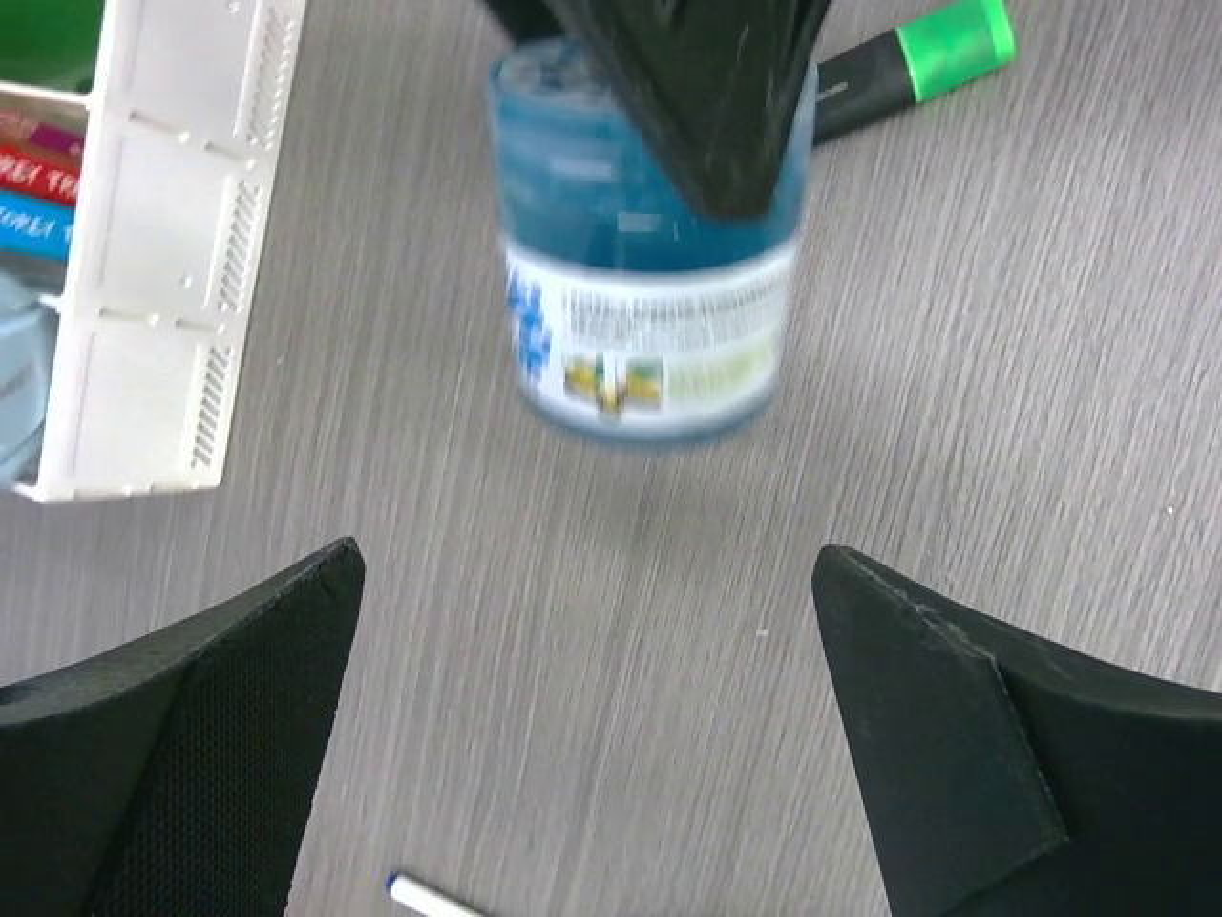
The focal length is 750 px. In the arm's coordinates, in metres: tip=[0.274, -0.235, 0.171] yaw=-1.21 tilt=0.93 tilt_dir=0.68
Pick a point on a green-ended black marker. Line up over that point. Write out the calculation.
Green-ended black marker: at (951, 46)
Going straight down, the gripper lands at: (752, 504)
Error right in the image ≈ 0.071 m
Error up in the image ≈ 0.156 m
Image right, in the arm's axes = (cos(yaw), sin(yaw)) = (cos(-1.21), sin(-1.21)) = (0.353, -0.936)
Image up, in the arm's axes = (-sin(yaw), cos(yaw)) = (0.936, 0.353)
Move = error right * image right + error up * image up = 0.071 * (0.353, -0.936) + 0.156 * (0.936, 0.353) = (0.171, -0.011) m
New position = tip + move = (0.274, -0.235) + (0.171, -0.011) = (0.445, -0.246) m
Distance to move = sqrt(0.171^2 + (-0.011)^2) = 0.171 m
Lined up to begin with (within 0.02 m)? 0.171 >= 0.02, so no
